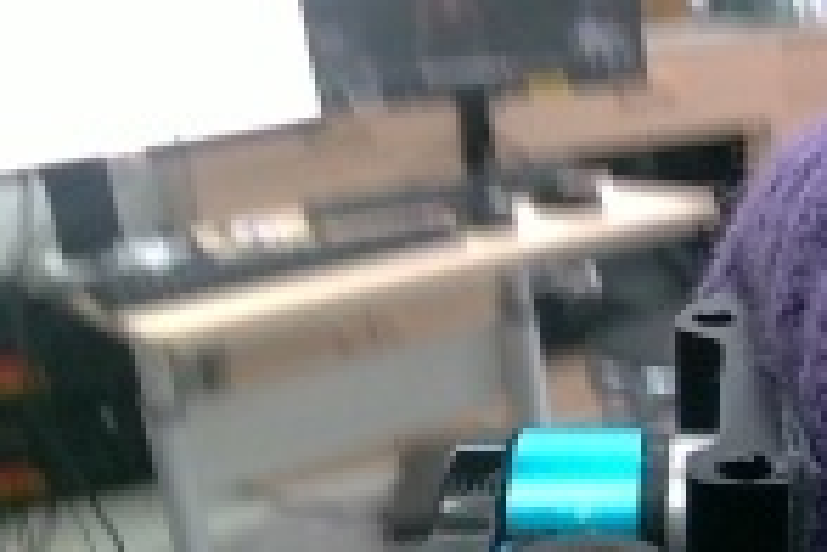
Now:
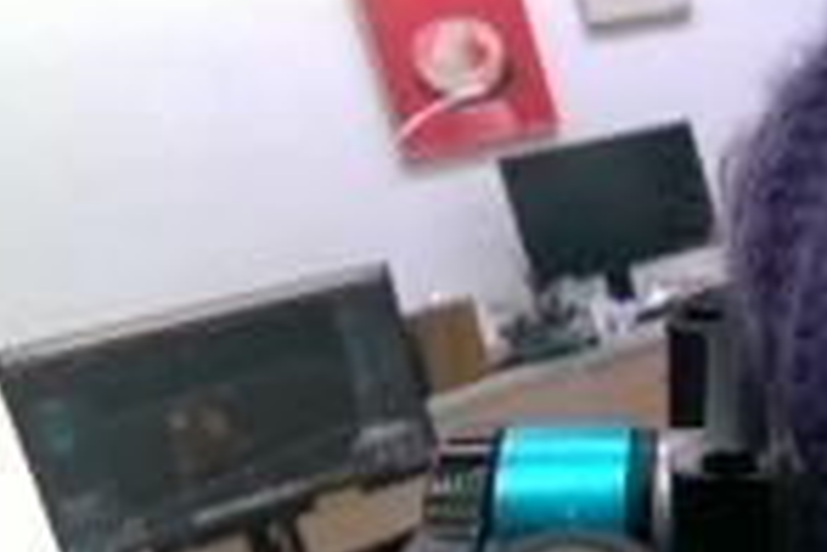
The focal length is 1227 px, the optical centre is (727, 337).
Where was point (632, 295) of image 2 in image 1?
out of view
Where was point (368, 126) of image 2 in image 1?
out of view
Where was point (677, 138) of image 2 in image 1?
out of view
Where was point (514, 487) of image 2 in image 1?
on the gripper
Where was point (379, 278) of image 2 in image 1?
out of view
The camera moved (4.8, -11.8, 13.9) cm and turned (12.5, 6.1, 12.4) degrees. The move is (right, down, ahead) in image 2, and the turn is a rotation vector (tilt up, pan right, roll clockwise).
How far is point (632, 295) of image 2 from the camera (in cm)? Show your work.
Same point in image 1: out of view, so can't triangulate
Depth by eye ≈ 343.1 cm
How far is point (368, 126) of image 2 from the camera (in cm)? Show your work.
Same point in image 1: out of view, so can't triangulate
Depth by eye ≈ 318.0 cm
